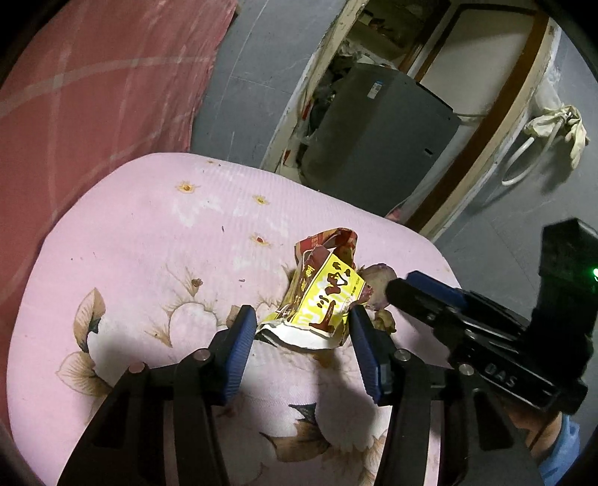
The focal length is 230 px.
how far is the spot at pixel (428, 279) from the spot at pixel (451, 311) in real life
About 2.7 in.
Along the viewing direction, how far away is the spot at pixel (428, 279)?
About 6.6 in.
Which has the lower depth value, the spot at pixel (351, 365) or the spot at pixel (430, 374)?
The spot at pixel (430, 374).
How far are the spot at pixel (430, 374) and the spot at pixel (128, 236) from each other?
About 6.8 in.
Depth estimate for the spot at pixel (204, 95), please.
About 16.3 in.
the depth at the spot at pixel (451, 311)?
About 4.1 in.
Say whether the spot at pixel (347, 102) sits closer to the lens than the spot at pixel (128, 236) does.
No.
